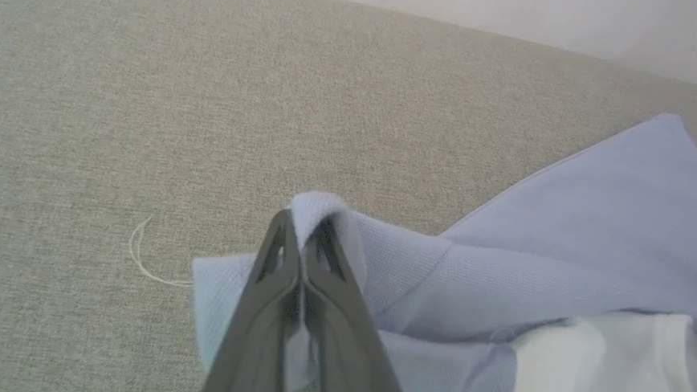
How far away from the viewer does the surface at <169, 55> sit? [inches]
10.2 inches
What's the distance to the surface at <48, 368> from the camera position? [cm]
15.0 centimeters
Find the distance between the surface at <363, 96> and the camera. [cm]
28.2 centimeters
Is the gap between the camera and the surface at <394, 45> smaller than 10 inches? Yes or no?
no
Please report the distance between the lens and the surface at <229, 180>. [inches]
8.4 inches
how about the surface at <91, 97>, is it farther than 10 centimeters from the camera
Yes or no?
yes
